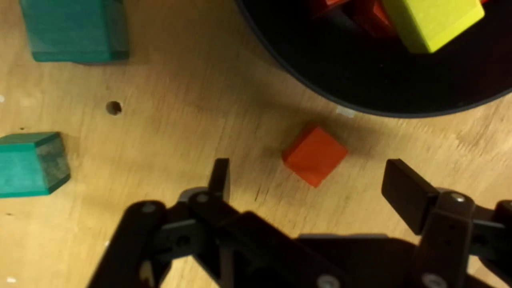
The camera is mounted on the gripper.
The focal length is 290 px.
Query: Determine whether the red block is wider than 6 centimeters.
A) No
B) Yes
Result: A
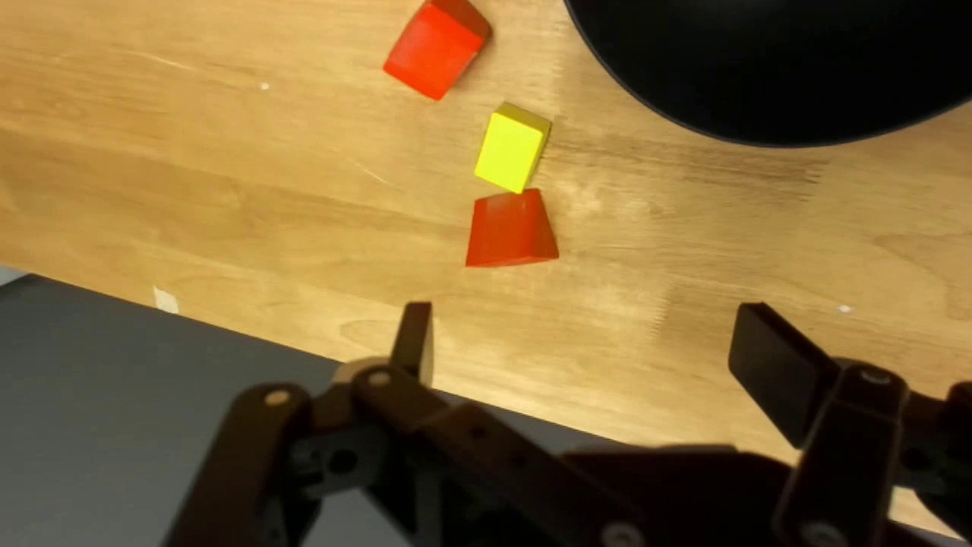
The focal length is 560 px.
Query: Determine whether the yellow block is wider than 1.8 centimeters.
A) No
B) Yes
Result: B
